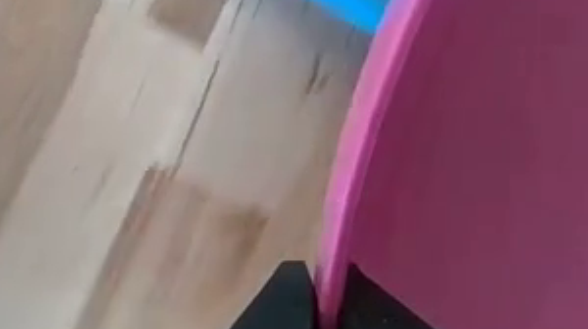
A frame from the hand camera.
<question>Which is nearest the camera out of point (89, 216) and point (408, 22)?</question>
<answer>Looks like point (408, 22).</answer>
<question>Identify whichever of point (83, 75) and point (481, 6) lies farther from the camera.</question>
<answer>Looks like point (83, 75).</answer>
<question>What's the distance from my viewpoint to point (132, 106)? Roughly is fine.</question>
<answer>I'd say 8 inches.</answer>
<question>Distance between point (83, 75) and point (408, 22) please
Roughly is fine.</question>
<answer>I'd say 5 inches.</answer>
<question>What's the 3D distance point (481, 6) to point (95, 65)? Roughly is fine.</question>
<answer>roughly 5 inches</answer>
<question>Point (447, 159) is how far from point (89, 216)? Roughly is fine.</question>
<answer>approx 5 inches</answer>
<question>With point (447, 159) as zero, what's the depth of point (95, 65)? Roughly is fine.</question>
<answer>Roughly 3 inches farther from the camera.</answer>
